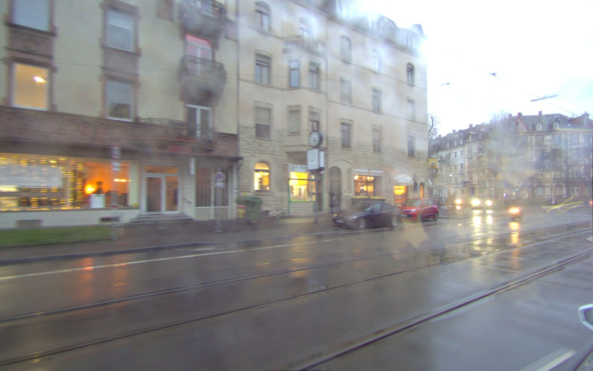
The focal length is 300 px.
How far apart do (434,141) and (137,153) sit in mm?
42065

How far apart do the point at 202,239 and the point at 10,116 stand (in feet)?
33.8

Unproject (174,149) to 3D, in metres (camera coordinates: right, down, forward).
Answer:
(-6.58, -1.93, 16.12)

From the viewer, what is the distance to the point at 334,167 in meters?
24.4

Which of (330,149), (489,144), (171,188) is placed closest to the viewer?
(171,188)

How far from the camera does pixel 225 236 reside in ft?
38.1

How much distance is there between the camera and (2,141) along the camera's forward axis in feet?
42.3

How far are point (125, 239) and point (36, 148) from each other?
7.36 m

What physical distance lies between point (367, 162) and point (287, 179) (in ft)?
28.0

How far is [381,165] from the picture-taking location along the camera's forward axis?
2729cm

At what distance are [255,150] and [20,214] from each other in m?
12.0

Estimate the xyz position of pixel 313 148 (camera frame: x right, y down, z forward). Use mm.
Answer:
(824, -2144, 17210)

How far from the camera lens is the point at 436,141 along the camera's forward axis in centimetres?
4607

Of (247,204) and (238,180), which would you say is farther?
(238,180)

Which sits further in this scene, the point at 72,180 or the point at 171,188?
the point at 171,188

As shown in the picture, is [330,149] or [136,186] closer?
[136,186]

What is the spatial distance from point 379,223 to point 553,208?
23056 millimetres

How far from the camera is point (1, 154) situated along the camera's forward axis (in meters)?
13.5

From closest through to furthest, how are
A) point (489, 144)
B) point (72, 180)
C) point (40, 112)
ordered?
point (40, 112), point (72, 180), point (489, 144)

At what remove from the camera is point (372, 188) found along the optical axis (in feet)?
91.3

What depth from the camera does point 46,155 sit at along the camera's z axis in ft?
46.9

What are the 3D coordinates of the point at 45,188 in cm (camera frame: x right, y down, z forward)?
(-1362, 3, 1636)

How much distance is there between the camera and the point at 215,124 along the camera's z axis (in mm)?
18368
